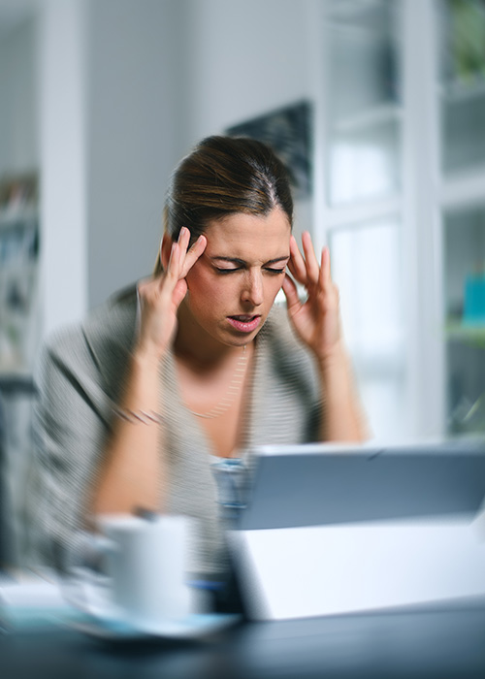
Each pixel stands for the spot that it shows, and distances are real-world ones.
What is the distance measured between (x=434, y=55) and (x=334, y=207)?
1.87 ft

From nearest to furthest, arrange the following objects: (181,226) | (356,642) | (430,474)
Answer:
(356,642)
(430,474)
(181,226)

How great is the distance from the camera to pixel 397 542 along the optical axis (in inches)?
32.4

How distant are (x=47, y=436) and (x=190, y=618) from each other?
18.8 inches

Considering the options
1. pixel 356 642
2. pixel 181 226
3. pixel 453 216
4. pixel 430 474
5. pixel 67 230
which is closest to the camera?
pixel 356 642

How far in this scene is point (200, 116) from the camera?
12.0 feet

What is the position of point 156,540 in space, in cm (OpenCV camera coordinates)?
(-7, 17, 66)

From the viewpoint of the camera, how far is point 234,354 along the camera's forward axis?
3.87 feet

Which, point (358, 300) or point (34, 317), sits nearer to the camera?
point (358, 300)

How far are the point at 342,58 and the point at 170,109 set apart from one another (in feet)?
3.81

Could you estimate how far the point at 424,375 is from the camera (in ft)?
8.04

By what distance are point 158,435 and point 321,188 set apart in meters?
1.88

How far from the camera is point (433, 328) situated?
246 cm

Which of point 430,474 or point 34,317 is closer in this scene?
point 430,474

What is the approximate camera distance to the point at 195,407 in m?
1.13

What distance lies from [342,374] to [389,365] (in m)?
1.60

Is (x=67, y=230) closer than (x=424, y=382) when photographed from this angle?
No

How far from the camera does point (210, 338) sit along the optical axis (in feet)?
3.68

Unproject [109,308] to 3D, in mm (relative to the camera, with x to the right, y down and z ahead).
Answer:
(-201, -46, 1187)

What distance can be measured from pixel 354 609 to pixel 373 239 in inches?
78.2

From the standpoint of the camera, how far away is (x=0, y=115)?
3861mm

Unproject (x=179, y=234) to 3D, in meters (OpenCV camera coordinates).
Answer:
(-0.08, -0.14, 1.06)

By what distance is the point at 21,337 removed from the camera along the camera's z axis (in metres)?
3.62
